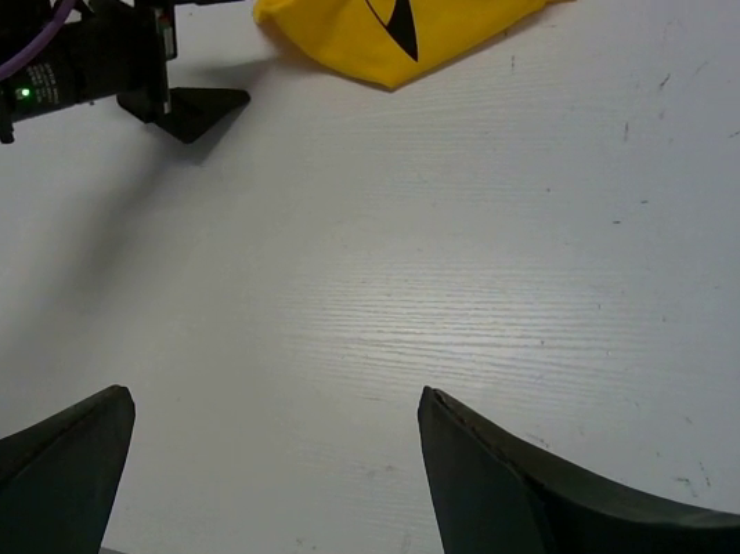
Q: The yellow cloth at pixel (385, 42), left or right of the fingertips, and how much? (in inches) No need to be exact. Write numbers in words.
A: three inches right
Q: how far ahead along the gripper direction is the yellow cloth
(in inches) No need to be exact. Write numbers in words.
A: fifteen inches
